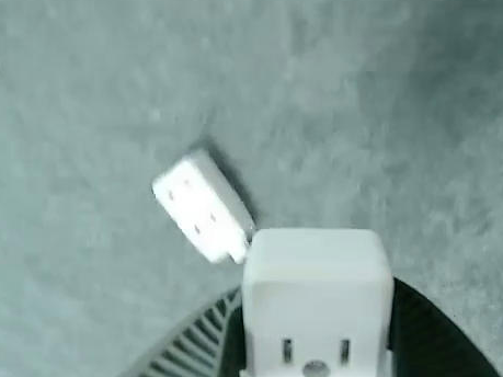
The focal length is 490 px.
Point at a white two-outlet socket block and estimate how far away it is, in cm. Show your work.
Location: (194, 192)
Edge pixels: (183, 232), (235, 192)
Size in pixels = √((235 − 183)² + (232 − 192)²) = 66 px
Actual size ≈ 3.5 cm
Distance = focal length × actual size / size in pixels = 490 × 3.5 / 66 = 26.0 cm
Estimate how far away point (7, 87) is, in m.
0.305
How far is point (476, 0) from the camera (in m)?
0.213
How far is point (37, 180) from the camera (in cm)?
31.2
